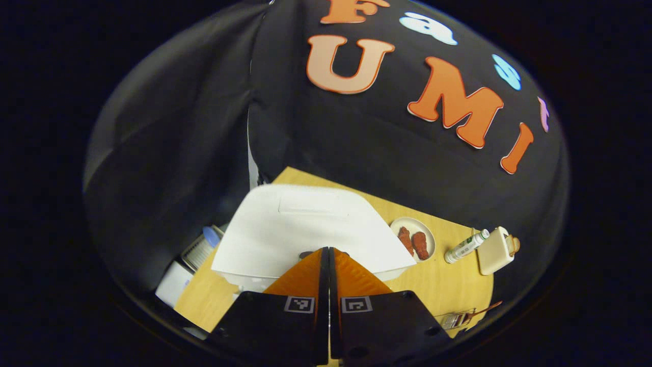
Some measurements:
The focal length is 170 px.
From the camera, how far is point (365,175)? The camera is 68 centimeters from point (365,175).
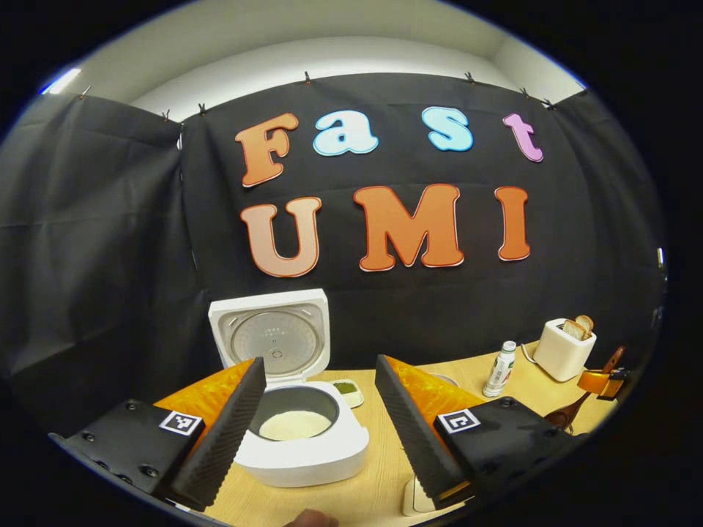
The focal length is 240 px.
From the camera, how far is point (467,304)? The camera is 72 centimeters from point (467,304).
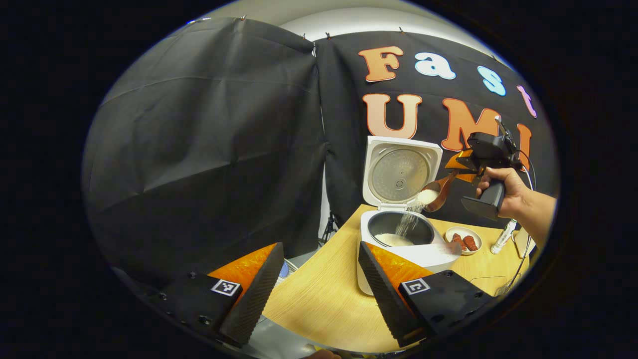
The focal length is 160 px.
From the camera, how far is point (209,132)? The camera is 44 centimeters from point (209,132).
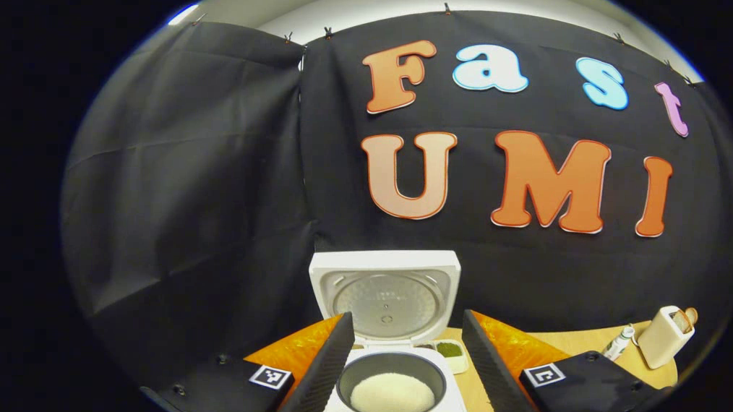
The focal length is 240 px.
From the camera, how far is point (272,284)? The camera is 78 centimeters from point (272,284).
